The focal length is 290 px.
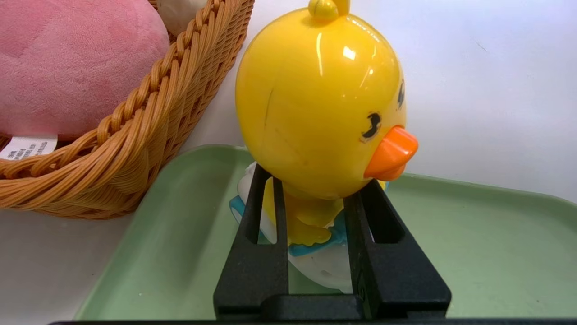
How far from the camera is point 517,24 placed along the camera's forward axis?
1.072 feet

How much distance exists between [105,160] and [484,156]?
9.18 inches

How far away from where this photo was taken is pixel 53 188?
3.51 inches

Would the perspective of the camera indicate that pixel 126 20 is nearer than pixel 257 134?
No

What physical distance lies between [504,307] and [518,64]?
24.3 centimetres

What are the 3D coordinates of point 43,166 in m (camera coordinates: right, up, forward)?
(-0.077, -0.001, 0.090)

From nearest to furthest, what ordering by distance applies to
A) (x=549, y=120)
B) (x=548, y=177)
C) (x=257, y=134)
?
(x=257, y=134)
(x=548, y=177)
(x=549, y=120)

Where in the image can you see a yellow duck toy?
(315, 104)

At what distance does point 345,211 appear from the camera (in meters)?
0.121

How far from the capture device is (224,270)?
0.279ft

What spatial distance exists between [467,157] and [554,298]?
9.6 cm

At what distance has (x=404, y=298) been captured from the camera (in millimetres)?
75

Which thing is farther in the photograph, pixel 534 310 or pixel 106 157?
pixel 534 310

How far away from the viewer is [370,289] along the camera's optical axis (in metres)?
0.084

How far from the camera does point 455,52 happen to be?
294 millimetres

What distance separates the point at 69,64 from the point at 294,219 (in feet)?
0.461

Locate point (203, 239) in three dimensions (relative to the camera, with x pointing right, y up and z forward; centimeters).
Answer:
(-5.0, -4.4, 17.1)

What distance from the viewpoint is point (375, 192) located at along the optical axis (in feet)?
0.368
